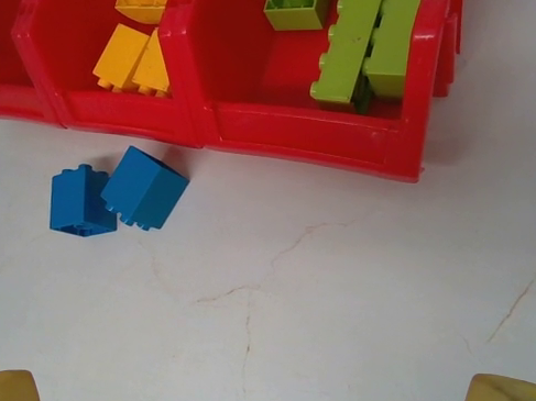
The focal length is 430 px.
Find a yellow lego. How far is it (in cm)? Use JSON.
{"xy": [117, 66], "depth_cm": 28.3}
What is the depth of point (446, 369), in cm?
20.1
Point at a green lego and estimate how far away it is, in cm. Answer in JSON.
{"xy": [297, 2], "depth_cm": 24.1}
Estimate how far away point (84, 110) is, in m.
0.287
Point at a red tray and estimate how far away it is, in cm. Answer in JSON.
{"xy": [19, 42], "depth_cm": 26.7}
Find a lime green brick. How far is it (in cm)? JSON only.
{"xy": [385, 66], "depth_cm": 20.1}
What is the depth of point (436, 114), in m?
0.223
